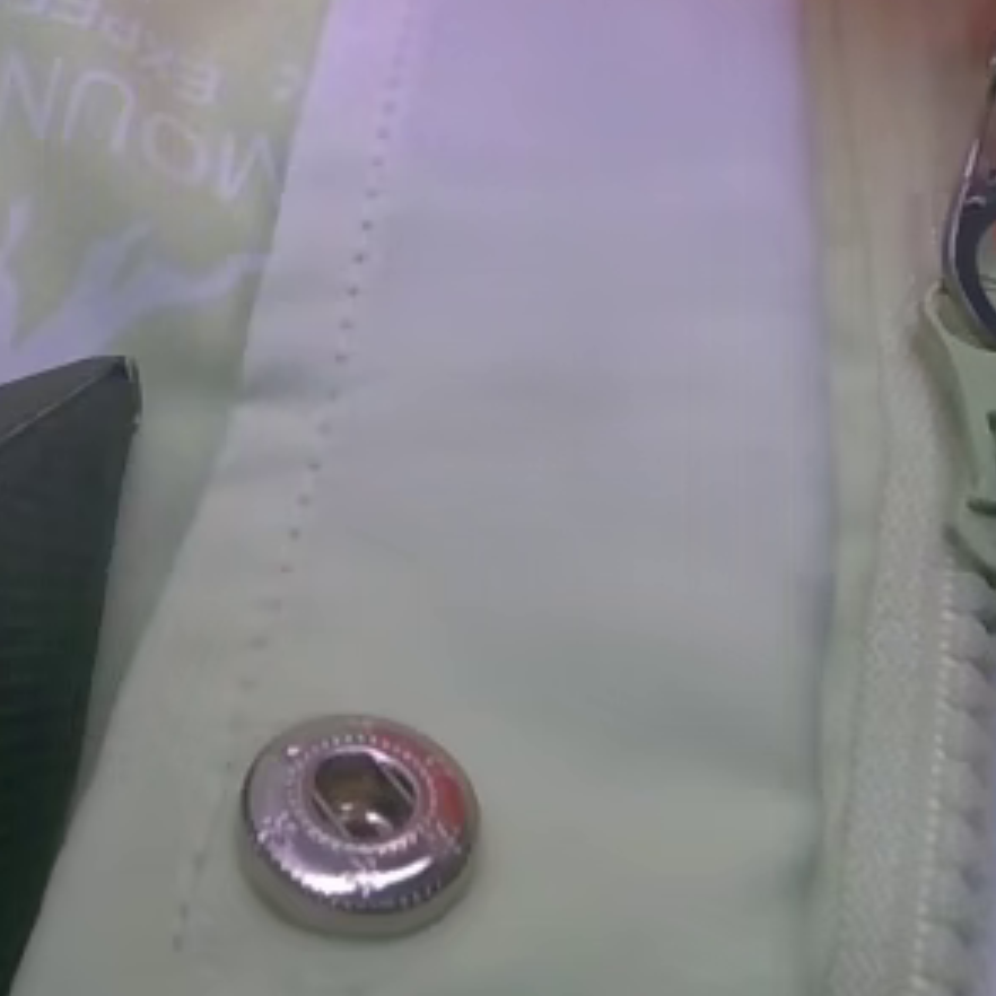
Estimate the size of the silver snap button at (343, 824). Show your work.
Real span ≈ 1.4 cm
Edges: (242, 824), (475, 824)
Span in pixels = 475 - 242 = 233 px
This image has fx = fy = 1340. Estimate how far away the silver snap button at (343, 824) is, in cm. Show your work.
Distance = focal length × real span / span in pixels = 1340 × 1.4 / 233 = 8.1 cm
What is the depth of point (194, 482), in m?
0.099
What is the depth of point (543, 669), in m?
0.091
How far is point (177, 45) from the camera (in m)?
0.117
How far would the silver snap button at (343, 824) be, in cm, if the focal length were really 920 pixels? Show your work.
Distance = focal length × real span / span in pixels = 920 × 1.4 / 233 = 5.5 cm
